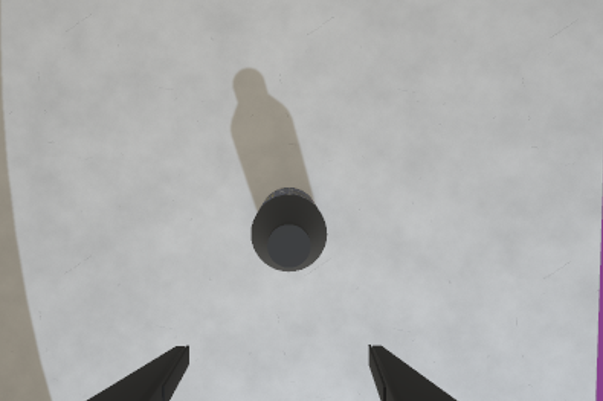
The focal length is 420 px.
[request] Which way and how far, horizontally and vertically, to line the fingers up with the bottle?
[reply] About 0.1 cm right and 2.5 cm up.
[request] Which way and how far, horizontally and vertically, to line the fingers up with point <344, 87>?
[reply] About 5.5 cm right and 15.4 cm up.
[request] How far away is point <567, 287> from the hand's fingertips?
[reply] Close to 42.1 cm.
